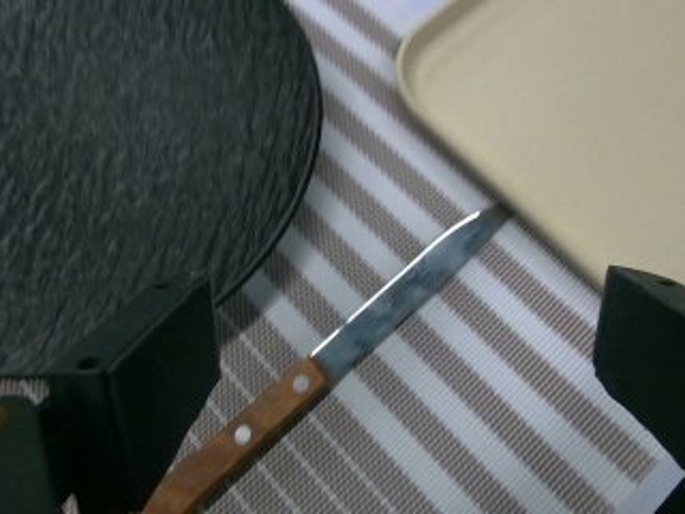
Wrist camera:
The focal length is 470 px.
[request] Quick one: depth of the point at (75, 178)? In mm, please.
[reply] About 218 mm.
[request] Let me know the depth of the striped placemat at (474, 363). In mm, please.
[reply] It's about 185 mm away.
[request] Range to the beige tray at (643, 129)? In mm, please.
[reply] It's 206 mm away.
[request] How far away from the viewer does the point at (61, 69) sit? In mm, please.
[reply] Close to 234 mm.
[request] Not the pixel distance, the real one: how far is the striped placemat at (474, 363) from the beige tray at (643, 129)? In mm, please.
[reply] About 135 mm apart.
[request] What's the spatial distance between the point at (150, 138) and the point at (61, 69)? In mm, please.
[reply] Around 61 mm.
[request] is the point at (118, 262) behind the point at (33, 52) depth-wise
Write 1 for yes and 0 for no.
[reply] 0
